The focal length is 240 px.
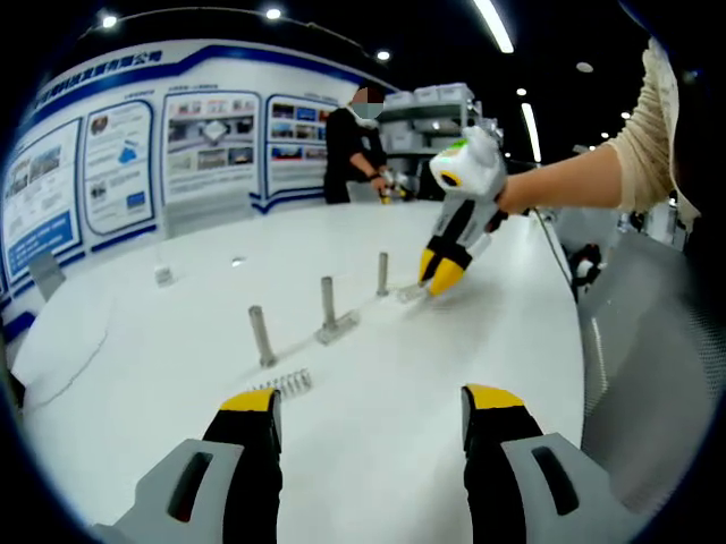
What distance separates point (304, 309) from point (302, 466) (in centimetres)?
19.7

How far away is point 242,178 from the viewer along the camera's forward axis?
1.844m

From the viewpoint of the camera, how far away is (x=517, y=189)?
0.791 ft

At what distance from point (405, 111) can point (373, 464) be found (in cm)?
303.5

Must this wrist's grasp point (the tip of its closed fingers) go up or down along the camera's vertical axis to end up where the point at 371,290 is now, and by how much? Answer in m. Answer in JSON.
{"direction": "up", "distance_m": 0.040}

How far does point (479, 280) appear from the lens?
377 millimetres

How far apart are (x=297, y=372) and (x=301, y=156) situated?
8.252ft

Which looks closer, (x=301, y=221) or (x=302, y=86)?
(x=301, y=221)

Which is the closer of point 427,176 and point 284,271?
point 284,271

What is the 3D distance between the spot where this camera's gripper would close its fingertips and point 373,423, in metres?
0.056

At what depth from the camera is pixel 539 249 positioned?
0.585 m

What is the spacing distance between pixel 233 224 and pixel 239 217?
105 millimetres

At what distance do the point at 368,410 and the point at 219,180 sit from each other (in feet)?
7.264

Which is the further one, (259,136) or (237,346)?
(259,136)

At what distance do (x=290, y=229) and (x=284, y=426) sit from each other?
0.667 m

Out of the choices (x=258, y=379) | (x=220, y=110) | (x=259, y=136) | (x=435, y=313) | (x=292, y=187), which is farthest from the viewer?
(x=292, y=187)

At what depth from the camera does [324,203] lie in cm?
264.9

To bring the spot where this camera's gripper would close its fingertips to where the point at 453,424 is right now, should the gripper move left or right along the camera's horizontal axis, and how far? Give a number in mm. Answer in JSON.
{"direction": "right", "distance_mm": 58}

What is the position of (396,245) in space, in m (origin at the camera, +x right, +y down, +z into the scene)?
(0.068, -0.077, 0.561)

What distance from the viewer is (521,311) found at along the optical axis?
0.281m

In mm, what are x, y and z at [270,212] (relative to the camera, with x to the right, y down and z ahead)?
(-959, -647, 2187)

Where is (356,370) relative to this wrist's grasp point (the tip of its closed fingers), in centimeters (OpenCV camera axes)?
(-1.3, 2.2, 8.4)

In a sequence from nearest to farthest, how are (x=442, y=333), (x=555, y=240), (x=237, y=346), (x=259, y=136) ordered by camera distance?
(x=237, y=346), (x=442, y=333), (x=555, y=240), (x=259, y=136)

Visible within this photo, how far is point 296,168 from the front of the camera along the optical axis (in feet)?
7.323

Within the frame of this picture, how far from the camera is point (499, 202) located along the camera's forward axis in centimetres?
24.3

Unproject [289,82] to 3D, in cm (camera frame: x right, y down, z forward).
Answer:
(-79.5, -200.2, 176.1)

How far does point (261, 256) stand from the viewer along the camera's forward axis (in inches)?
18.94
